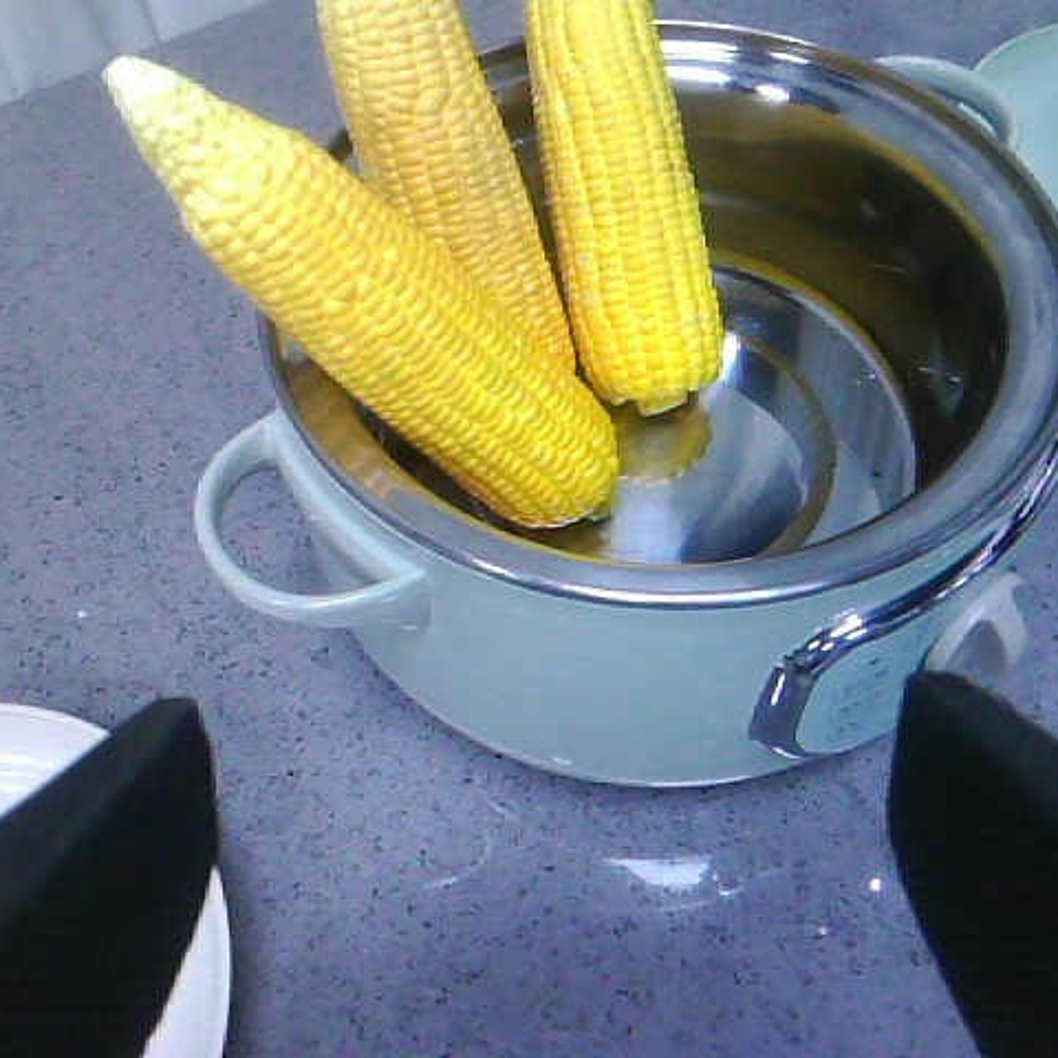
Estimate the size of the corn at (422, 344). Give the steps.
Real size ≈ 18.0 cm
Edge pixels: (107, 68), (601, 501)
Apparent size = √((601 − 107)² + (501 − 68)²) = 657 px
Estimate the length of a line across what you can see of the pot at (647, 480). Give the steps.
Real size ≈ 24.8 cm
Edge pixels: (389, 673), (1036, 190)
Apparent size = √((1036 − 389)² + (673 − 190)²) = 807 px
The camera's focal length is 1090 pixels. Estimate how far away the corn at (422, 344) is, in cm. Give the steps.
Distance = focal length × real size ÷ apparent size = 1090 × 18.0 ÷ 657 = 29.9 cm
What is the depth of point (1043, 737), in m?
0.103
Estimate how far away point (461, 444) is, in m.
0.314
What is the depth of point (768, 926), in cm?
34.5
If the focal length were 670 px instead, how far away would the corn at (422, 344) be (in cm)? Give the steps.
Distance = focal length × real size ÷ apparent size = 670 × 18.0 ÷ 657 = 18.4 cm
